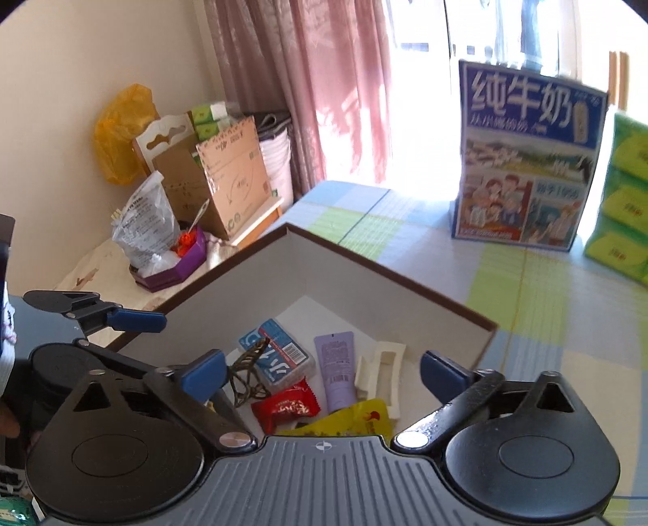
Calculate the distance from point (489, 126) to the purple tube at (339, 370).
A) 6.4 inches
B) 13.9 inches
B
I want to know how far the cream hair clip at (381, 374) is from the camera.
A) 11.4 inches
B) 2.8 inches
C) 5.6 inches
A
the yellow snack packet at (348, 421) further than 4 inches from cam
A) No
B) Yes
B
